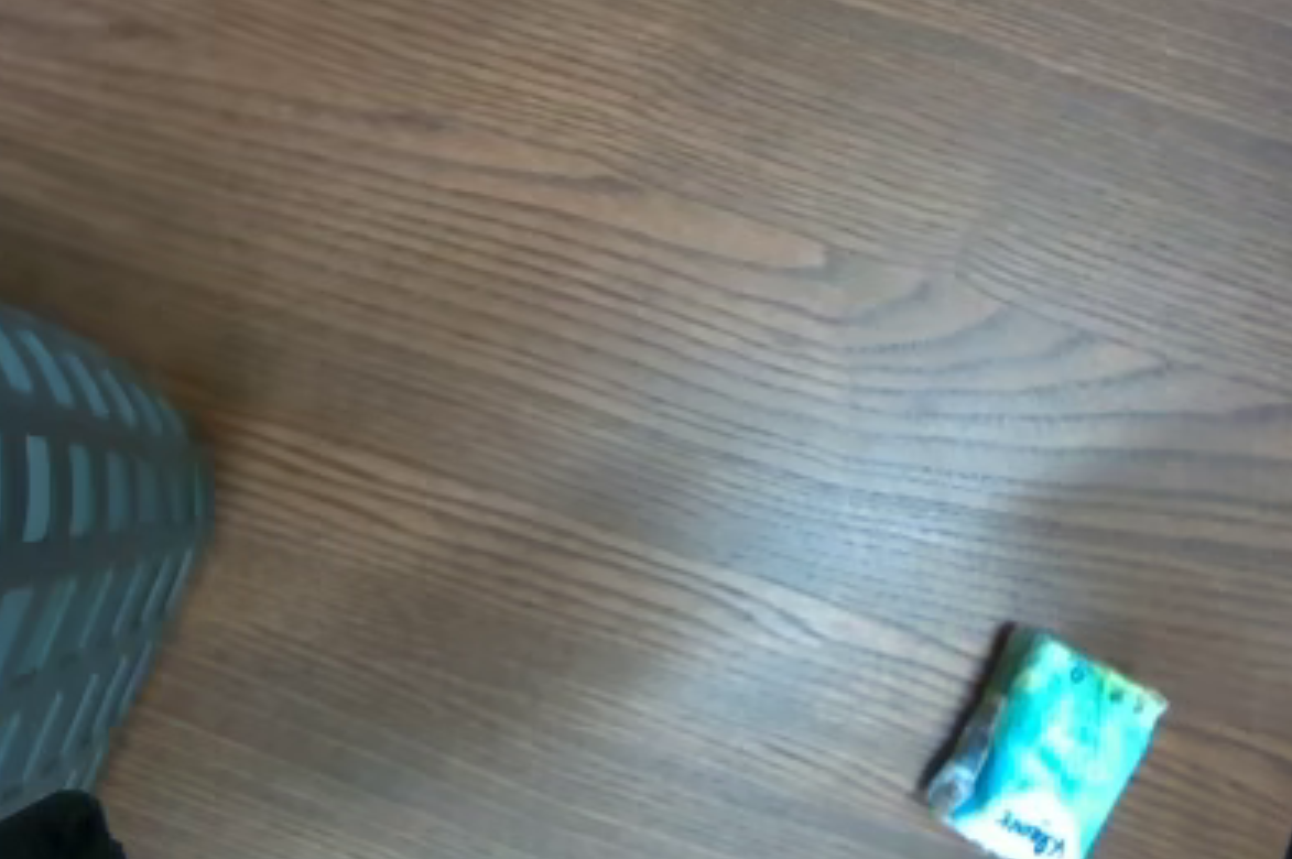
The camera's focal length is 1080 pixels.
Question: Would the small teal packet at (x=1022, y=791) turn out narrow enough for fingers spreading to 10 centimeters? True or false?
Answer: True

Question: Considering only horizontal position, should the small teal packet at (x=1022, y=791) be moved right or left to be centred in the frame?
Answer: Left

